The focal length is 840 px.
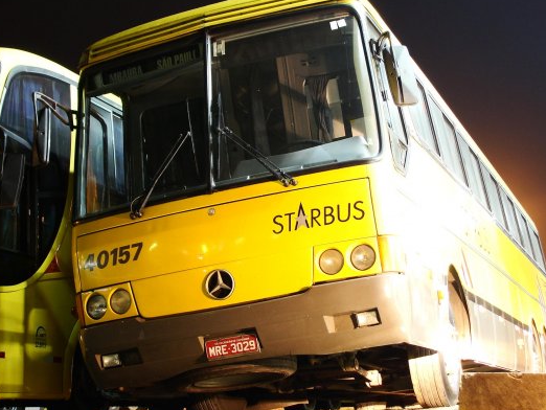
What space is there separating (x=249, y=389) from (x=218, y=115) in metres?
3.25

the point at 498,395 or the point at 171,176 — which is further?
the point at 171,176

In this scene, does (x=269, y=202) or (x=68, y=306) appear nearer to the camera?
(x=269, y=202)

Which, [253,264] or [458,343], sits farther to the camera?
[458,343]

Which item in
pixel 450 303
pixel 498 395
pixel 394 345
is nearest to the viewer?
pixel 498 395

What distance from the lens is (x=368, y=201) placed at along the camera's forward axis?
20.3ft

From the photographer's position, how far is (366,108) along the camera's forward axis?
652 centimetres

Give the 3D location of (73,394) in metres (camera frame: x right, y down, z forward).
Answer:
(-2.05, 1.95, 8.59)

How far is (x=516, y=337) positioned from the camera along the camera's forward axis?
477 inches

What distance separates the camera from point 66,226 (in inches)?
335

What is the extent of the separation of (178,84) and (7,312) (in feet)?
8.62

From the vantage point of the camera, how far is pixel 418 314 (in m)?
6.41

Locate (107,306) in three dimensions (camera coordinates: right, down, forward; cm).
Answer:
(-137, 84, 689)

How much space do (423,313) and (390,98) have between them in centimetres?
177

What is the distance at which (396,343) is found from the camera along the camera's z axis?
6.17 metres

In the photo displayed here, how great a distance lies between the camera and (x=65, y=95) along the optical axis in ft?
30.5

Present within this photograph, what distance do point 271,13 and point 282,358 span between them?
2.84 meters

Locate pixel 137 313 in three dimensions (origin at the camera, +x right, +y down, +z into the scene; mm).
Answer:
(-1095, 875, 6749)

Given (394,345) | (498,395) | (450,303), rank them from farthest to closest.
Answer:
1. (450,303)
2. (394,345)
3. (498,395)

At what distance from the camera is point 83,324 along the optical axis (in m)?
7.03

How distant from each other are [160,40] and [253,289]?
2.47 m

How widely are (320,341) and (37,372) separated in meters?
3.11

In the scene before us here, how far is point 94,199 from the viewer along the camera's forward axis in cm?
734
